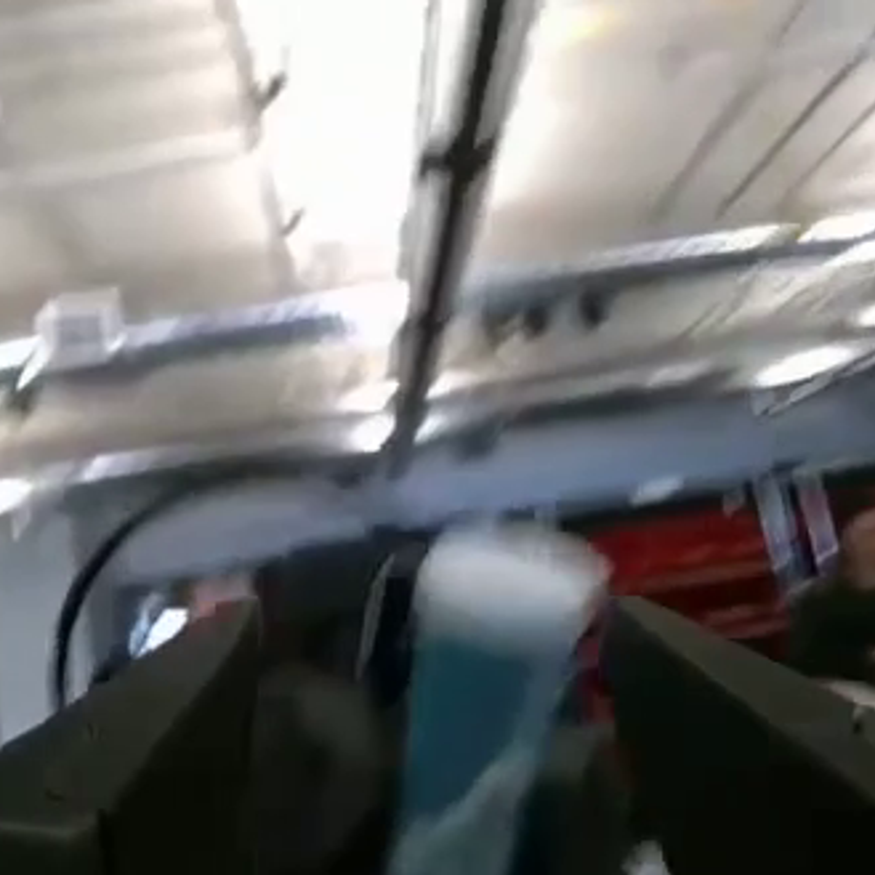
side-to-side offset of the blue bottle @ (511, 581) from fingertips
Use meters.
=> 0.017 m to the right, more or less.
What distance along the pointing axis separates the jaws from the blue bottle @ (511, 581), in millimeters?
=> About 34 mm, forward only.
